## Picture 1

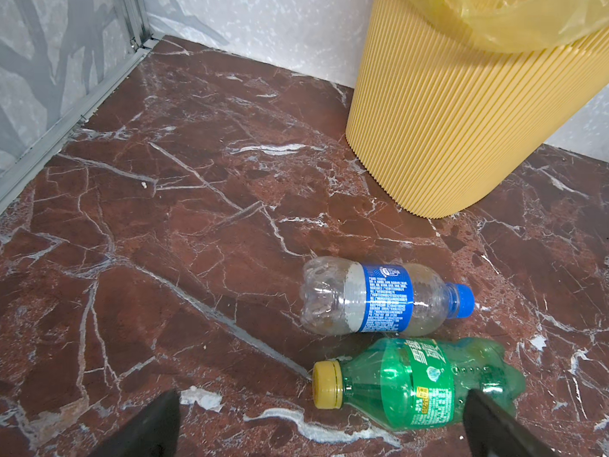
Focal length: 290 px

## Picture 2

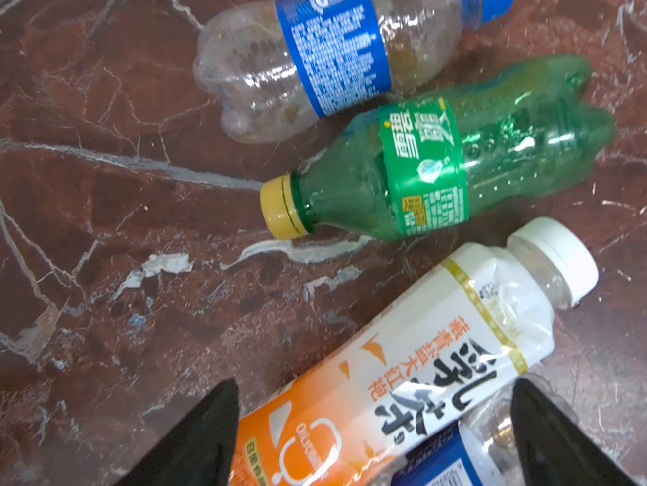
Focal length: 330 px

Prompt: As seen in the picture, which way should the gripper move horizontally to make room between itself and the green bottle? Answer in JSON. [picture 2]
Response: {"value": "left"}

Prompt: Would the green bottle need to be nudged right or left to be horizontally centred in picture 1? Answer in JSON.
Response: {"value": "left"}

